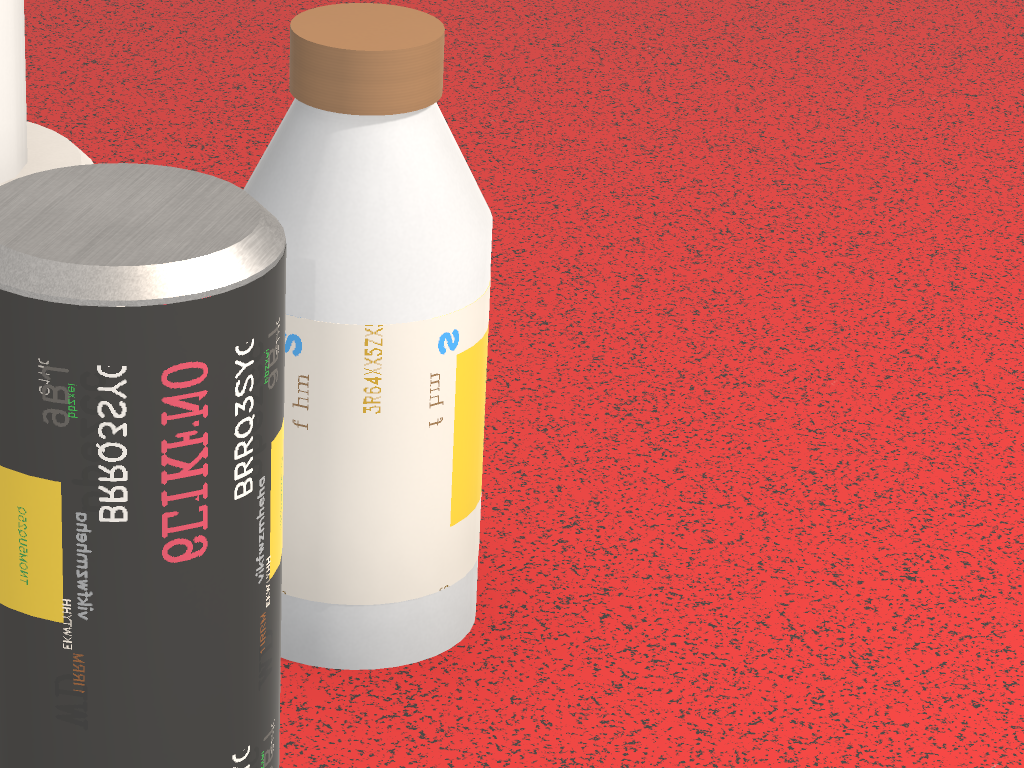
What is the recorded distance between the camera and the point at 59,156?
2.633ft

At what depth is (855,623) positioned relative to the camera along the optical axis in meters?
0.666

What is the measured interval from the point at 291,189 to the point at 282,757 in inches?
4.32

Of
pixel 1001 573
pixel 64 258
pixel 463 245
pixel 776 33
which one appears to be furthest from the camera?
pixel 776 33

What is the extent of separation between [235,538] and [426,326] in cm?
11.7

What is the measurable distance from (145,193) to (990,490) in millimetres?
284

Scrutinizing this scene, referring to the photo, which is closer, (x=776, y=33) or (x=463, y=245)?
(x=463, y=245)

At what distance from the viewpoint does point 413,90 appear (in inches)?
23.73

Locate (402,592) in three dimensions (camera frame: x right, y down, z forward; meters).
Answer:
(-0.022, 0.042, 0.634)

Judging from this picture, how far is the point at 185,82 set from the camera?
0.965 meters

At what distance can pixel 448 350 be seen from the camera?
61.8 cm

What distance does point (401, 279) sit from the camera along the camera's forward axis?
60.5 centimetres

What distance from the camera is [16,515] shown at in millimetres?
496

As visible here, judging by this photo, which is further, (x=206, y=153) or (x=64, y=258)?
(x=206, y=153)

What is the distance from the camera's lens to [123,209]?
19.71 inches

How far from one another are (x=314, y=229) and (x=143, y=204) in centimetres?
10.3

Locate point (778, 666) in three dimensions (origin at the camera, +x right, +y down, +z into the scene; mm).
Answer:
(55, 58, 648)
